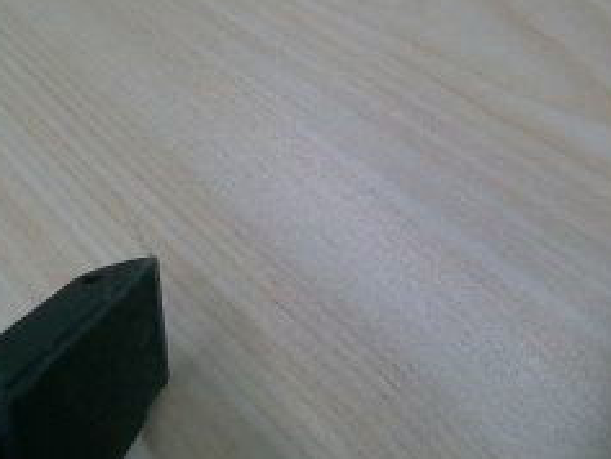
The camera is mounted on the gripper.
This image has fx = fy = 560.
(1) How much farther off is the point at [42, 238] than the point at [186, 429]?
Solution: 2.1 centimeters
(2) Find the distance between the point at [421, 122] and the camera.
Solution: 12.2 centimeters
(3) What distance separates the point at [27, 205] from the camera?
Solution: 12.1 centimeters
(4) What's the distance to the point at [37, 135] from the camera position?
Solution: 13.0 centimeters
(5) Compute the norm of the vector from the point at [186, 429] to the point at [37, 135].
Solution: 7.4 centimeters
